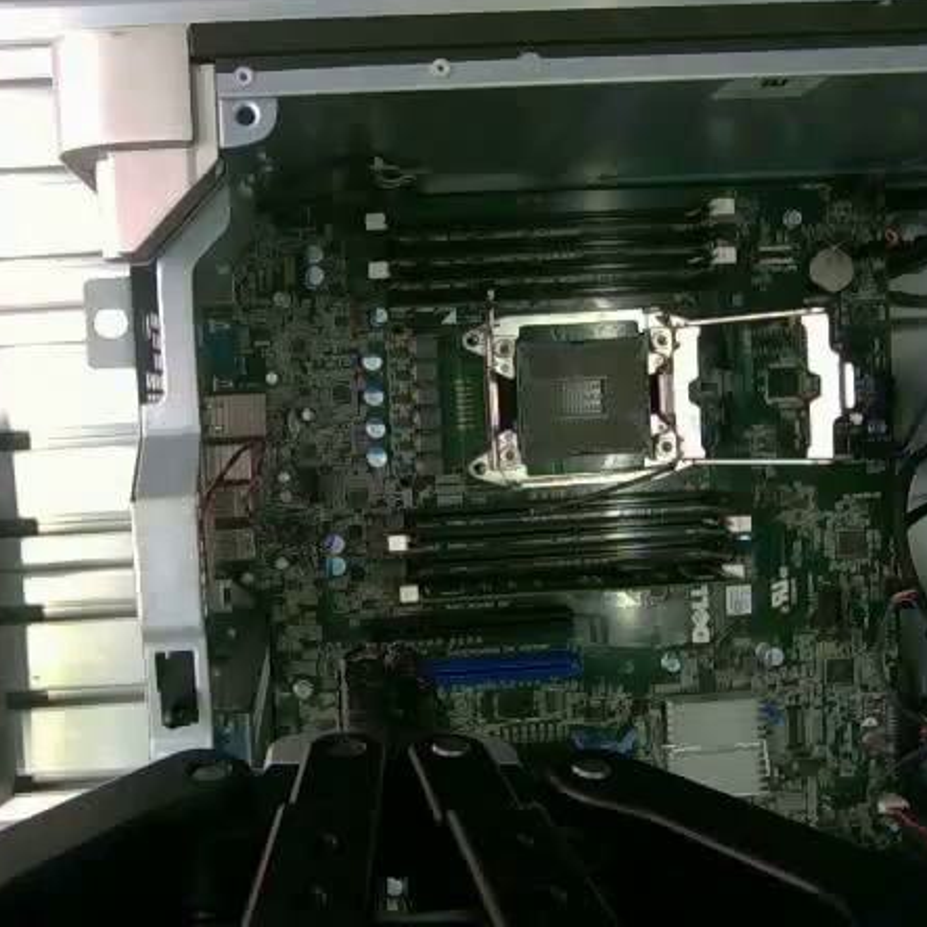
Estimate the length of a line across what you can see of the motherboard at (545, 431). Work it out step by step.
Physical size: about 24.4 cm
Opposite edges: (542, 193), (550, 745)
Size in pixels = sqrt((550 - 542)^2 + (745 - 193)^2) = 552 px
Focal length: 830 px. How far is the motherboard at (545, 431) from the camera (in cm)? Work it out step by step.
Distance = focal length * physical size / size in pixels = 830 * 24.4 / 552 = 36.7 cm
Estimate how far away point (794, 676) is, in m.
0.37
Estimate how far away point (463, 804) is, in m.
0.09
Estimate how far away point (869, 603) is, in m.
0.37
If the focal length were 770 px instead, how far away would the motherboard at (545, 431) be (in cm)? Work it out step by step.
Distance = focal length * physical size / size in pixels = 770 * 24.4 / 552 = 34.0 cm
